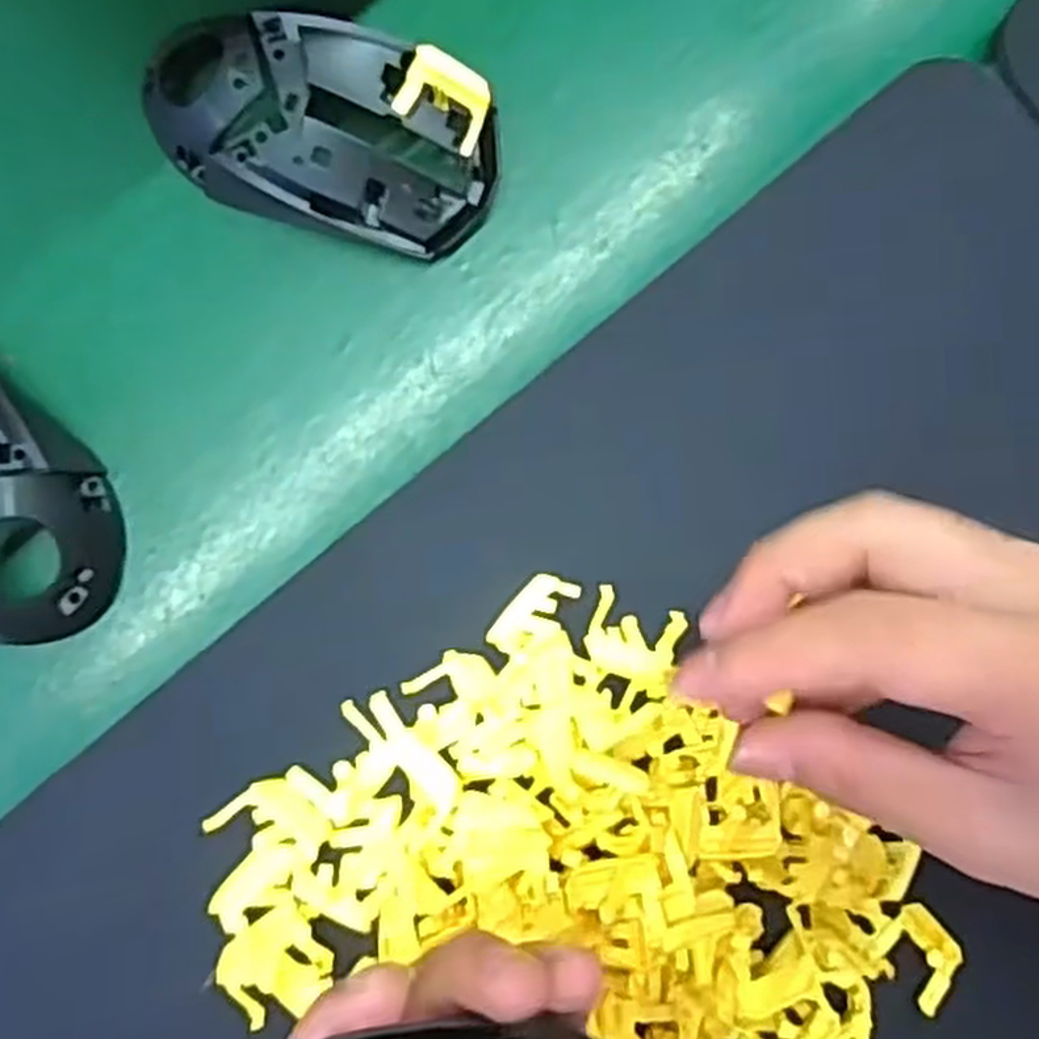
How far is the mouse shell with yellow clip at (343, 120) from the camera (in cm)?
32.4
